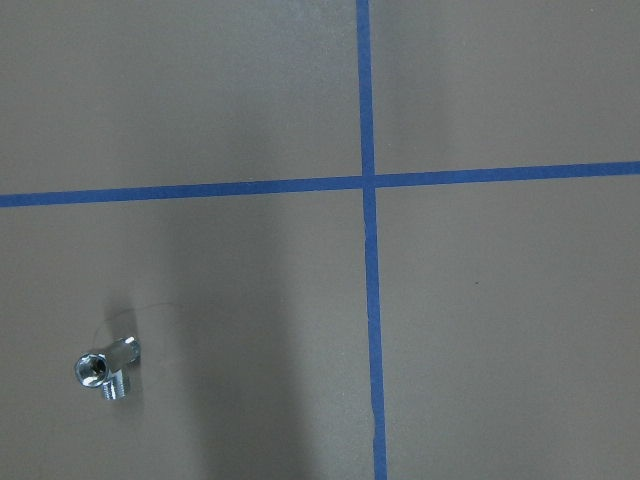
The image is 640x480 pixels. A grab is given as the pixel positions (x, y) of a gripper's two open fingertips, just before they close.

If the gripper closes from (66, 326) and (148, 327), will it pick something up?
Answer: No

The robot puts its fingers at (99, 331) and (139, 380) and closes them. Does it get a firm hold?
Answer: Yes

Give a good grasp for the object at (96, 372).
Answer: [[73, 374], [150, 363]]

